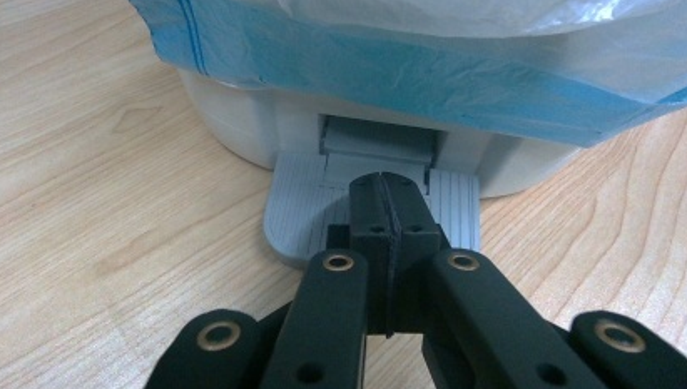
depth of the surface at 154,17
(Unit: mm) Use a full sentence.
The distance between the camera and the surface at 154,17 comes out to 82 millimetres.

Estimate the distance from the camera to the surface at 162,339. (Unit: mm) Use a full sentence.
Looking through the camera, the surface at 162,339 is about 104 millimetres away.

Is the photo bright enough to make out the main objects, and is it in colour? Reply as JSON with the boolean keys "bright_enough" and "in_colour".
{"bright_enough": true, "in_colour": true}

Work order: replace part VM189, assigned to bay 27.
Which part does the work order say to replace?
VM189

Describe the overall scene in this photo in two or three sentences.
A pale plastic container, with a translucent bag with a blue band draped over it, stands on a light wood-grain surface. A grey ribbed pedal sticks out from its base. A black two-fingered gripper reaches in from the bottom of the photo towards the pedal.

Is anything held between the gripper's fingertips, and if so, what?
No, nothing visible

